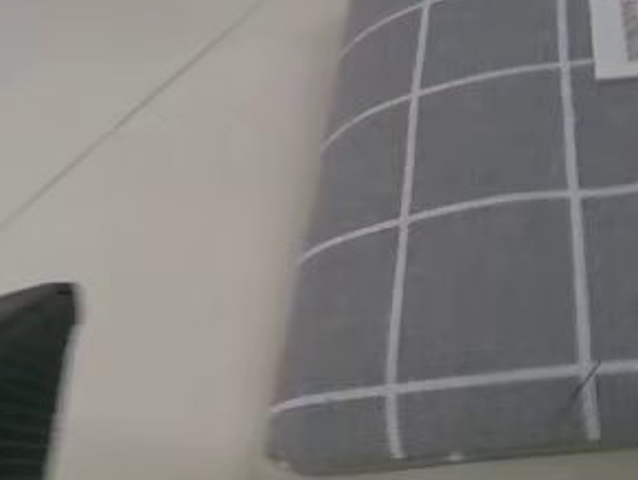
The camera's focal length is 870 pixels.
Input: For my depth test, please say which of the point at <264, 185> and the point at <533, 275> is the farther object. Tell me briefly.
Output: The point at <264, 185> is further.
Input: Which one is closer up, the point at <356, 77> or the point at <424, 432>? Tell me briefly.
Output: The nearer one is the point at <424, 432>.
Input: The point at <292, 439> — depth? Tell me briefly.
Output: I'd say 15.5 cm.
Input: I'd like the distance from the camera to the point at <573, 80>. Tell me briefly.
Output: That's 19.1 cm.
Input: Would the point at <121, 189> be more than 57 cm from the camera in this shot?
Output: no
